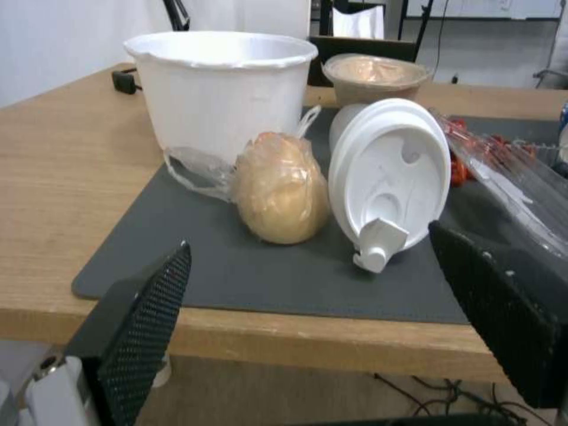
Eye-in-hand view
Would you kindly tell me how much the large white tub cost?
I'm sorry, but I can't tell its price from the photo.
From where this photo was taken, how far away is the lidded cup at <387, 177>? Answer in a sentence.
It's roughly 20.1cm from the lens.
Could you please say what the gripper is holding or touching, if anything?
The gripper appears to be open and isn't holding anything.
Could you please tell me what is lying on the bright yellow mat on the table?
The mat is actually dark grey.
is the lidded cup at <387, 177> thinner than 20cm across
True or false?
True
